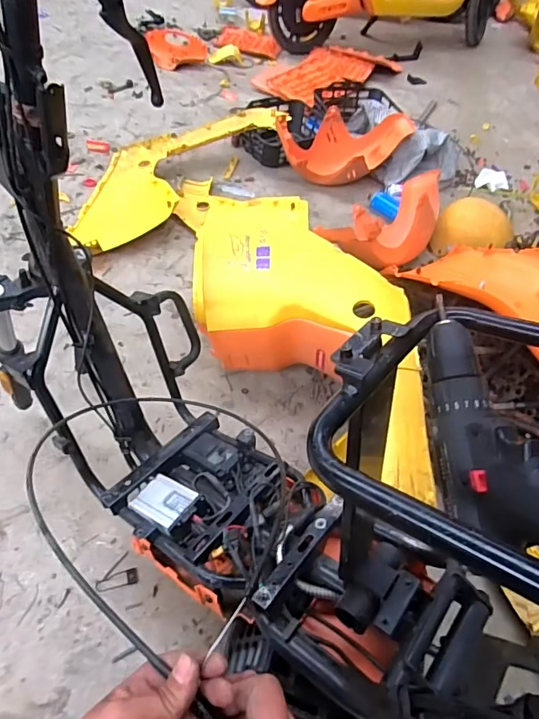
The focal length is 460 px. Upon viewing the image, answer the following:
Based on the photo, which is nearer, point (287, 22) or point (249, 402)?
point (249, 402)

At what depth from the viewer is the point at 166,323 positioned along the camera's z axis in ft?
3.651

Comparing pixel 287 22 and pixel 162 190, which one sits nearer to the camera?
pixel 162 190

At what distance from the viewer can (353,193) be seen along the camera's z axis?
5.260ft

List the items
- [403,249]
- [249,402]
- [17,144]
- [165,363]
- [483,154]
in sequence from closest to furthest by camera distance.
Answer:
[17,144], [165,363], [249,402], [403,249], [483,154]

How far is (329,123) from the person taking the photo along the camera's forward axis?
1.594 meters

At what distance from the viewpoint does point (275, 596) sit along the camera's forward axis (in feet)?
1.763

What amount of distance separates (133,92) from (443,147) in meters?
1.255

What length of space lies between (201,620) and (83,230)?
104.2cm

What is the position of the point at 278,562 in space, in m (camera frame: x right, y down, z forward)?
(0.012, 0.258, 0.589)

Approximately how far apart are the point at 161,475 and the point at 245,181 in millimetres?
1179

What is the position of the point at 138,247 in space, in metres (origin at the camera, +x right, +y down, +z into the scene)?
(-0.378, -0.325, 1.336)

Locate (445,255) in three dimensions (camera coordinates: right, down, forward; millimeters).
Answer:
(524, -309, 1380)

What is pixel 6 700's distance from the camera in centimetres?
68.5

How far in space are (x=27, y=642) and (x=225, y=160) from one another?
150.7cm

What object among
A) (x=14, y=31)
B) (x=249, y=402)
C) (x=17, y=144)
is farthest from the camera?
(x=249, y=402)

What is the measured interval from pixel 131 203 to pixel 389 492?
129.8 centimetres

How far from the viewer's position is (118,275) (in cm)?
126.8

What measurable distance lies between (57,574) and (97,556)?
72 millimetres

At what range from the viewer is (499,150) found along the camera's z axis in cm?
188.4

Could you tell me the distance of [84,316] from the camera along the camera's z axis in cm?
66.3

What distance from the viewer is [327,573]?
58.6 cm
